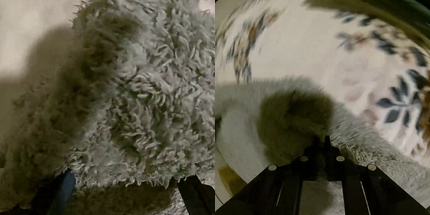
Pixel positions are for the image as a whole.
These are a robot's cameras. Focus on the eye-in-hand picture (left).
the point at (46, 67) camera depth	15cm
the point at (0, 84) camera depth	15cm
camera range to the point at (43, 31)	15cm
